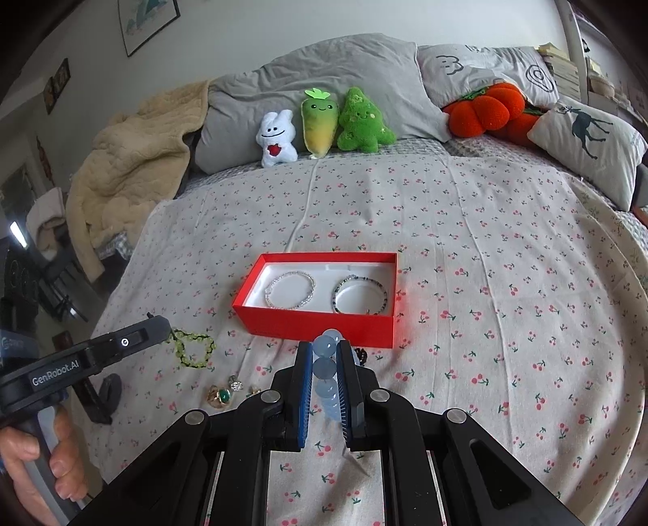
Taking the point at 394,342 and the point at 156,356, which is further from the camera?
the point at 156,356

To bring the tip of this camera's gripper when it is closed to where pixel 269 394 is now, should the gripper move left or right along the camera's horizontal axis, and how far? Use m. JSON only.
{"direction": "left", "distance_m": 0.020}

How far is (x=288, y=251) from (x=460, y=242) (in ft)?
0.881

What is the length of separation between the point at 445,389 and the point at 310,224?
1.101ft

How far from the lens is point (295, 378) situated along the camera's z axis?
89 mm

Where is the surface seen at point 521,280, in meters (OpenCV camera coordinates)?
(0.263, -0.006, 0.261)

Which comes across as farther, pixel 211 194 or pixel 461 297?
pixel 211 194

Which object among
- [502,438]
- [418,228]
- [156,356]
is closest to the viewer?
[502,438]

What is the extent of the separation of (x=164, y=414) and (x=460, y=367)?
0.347 m

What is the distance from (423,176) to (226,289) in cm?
41.9

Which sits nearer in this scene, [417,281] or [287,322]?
[287,322]

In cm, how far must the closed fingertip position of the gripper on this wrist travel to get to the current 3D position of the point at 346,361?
3.1

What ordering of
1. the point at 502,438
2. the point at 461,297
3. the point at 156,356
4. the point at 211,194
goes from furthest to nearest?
the point at 211,194 → the point at 156,356 → the point at 461,297 → the point at 502,438

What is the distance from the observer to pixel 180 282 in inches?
16.20

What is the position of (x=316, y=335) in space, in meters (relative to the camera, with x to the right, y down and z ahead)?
(-0.009, 0.055, 0.266)

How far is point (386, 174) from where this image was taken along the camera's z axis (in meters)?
0.457

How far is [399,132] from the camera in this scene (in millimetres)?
646

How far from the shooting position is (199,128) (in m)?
0.737

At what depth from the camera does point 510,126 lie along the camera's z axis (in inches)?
20.04

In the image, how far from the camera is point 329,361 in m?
0.114

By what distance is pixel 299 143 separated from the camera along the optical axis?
0.656 metres

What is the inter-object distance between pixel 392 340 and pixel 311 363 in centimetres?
16.1

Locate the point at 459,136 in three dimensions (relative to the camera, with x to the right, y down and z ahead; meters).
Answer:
(0.450, -0.496, 0.640)

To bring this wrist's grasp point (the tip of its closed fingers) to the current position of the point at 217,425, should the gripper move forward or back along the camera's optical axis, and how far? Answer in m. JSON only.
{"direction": "back", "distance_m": 0.063}

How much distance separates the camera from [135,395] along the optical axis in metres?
0.257

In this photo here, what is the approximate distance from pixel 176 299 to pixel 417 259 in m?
0.391

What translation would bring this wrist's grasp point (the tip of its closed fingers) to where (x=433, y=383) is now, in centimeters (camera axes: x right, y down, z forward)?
(10.3, 5.9, 8.3)
